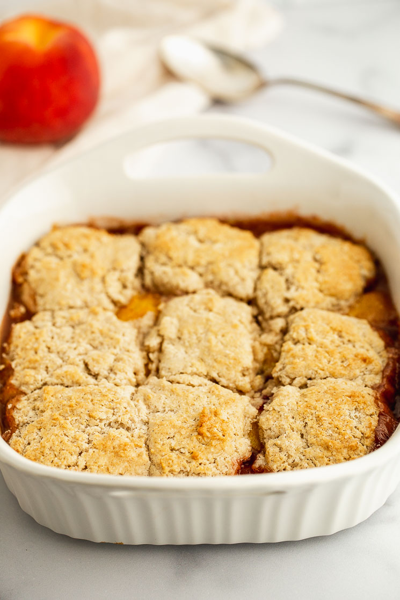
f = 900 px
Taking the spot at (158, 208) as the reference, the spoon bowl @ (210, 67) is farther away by 0.123 meters.
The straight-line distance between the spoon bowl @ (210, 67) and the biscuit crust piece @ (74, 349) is 0.276 meters.
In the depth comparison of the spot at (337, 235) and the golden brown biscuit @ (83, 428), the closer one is the golden brown biscuit @ (83, 428).
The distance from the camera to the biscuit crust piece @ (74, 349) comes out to 0.439 meters.
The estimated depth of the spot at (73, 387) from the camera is 0.423 meters.
